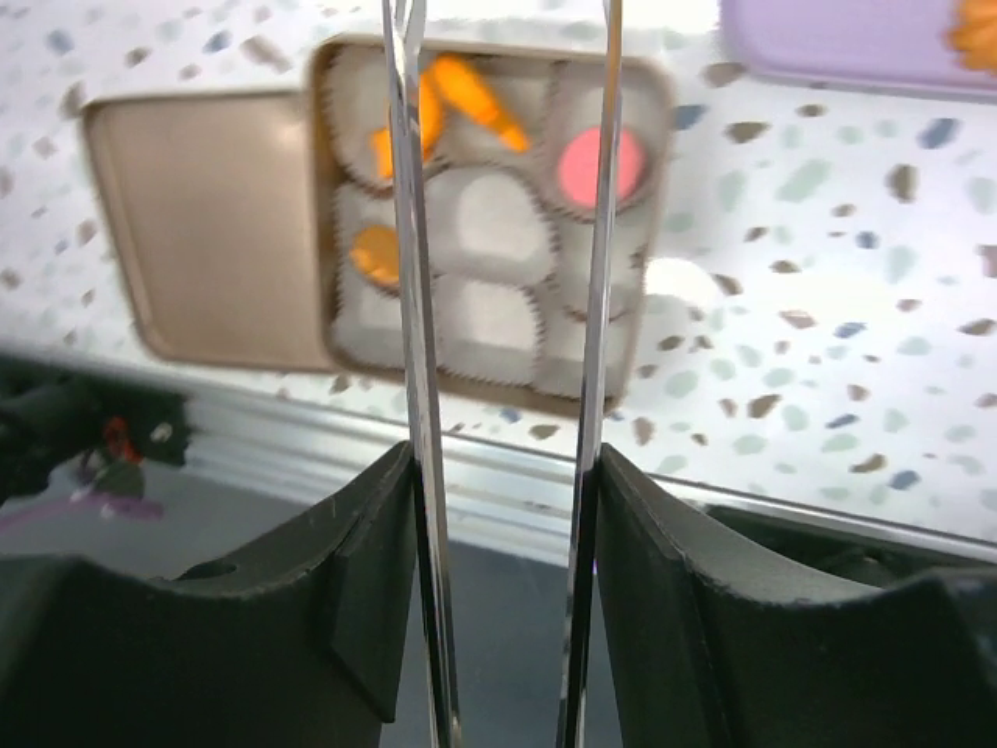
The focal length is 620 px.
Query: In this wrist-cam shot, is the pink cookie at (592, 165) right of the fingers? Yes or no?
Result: Yes
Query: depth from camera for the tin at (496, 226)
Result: The camera is separated from the tin at (496, 226) by 0.348 m.
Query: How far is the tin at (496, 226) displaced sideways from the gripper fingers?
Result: The left/right displacement of the tin at (496, 226) relative to the tool tip is 0.007 m to the left.
